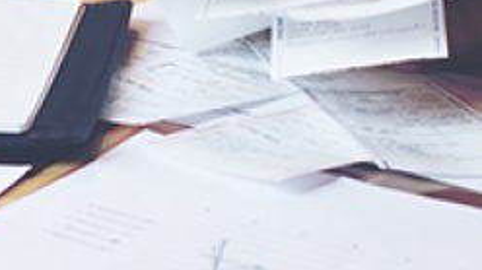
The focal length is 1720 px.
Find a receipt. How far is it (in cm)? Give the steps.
Location: (269, 142)
Edges: (160, 148), (354, 138)
Size in the image = √((354 - 160)² + (148 - 138)²) = 194 px
True size ≈ 7.3 cm
Distance from the camera = focal length × true size / size in the image = 1720 × 7.3 / 194 = 64.7 cm
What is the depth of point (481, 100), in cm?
69.0
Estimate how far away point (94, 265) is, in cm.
56.8
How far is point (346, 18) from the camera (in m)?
0.68
